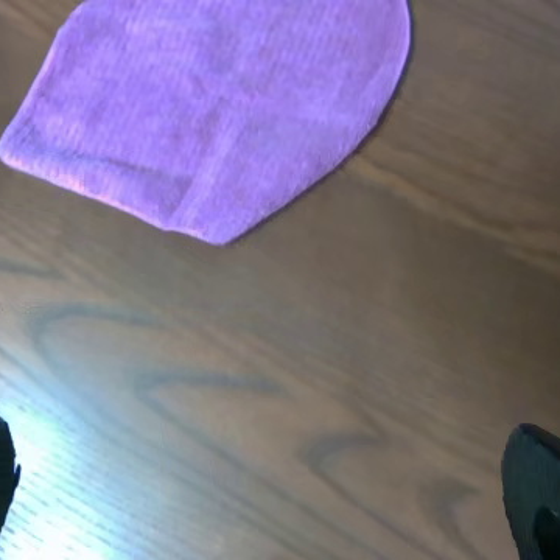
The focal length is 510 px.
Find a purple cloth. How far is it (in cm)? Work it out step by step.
Location: (204, 101)
Endpoints: (13, 122), (375, 122)
Size in pixels = 375 − 13 = 362 px
Physical size ≈ 31.0 cm
Distance from the camera = focal length × physical size / size in pixels = 510 × 31.0 / 362 = 43.7 cm
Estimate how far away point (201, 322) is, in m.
0.393
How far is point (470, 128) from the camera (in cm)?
43.0
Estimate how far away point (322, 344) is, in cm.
38.8
